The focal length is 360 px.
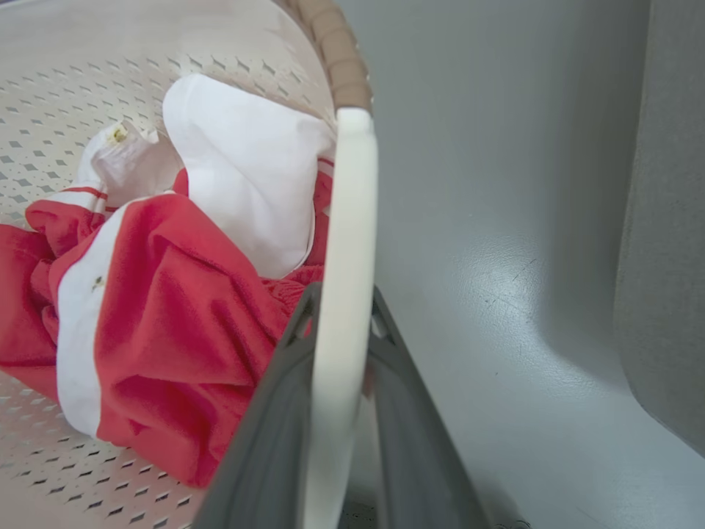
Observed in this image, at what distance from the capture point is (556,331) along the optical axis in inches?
14.83

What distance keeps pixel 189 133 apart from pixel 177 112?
0.012 meters

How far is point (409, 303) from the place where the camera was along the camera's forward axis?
0.404 metres

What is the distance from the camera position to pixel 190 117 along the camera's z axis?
0.176 m

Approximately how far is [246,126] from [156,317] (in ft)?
0.334

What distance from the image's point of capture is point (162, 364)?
13.7cm

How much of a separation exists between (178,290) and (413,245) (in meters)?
0.302

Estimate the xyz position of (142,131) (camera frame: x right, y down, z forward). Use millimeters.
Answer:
(-130, -82, 211)

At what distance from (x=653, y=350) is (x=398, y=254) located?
237 millimetres

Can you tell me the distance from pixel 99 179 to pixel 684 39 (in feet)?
1.186

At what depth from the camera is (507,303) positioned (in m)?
0.389

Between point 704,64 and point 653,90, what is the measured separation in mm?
49

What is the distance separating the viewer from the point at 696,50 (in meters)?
0.206

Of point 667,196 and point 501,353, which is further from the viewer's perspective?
point 501,353

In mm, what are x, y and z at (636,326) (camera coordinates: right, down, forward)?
(177, 39, 232)

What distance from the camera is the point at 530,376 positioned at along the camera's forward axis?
0.365 m

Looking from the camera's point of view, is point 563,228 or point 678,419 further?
point 563,228

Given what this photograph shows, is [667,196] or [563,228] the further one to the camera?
[563,228]

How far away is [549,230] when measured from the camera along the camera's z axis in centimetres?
36.9

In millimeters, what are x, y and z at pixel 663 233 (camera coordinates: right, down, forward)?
(181, -18, 216)

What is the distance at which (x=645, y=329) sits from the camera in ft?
0.729
